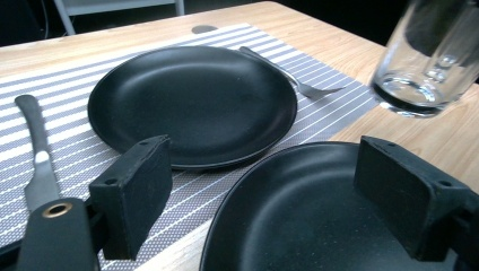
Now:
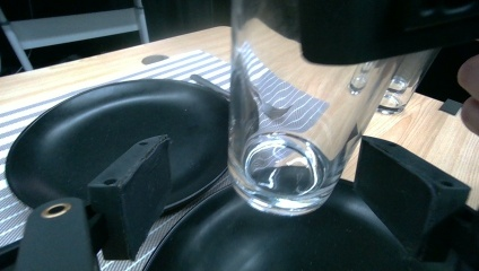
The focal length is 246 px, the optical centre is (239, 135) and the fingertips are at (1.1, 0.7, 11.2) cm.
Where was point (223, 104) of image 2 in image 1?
[275, 76]
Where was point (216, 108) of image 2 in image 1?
[268, 80]
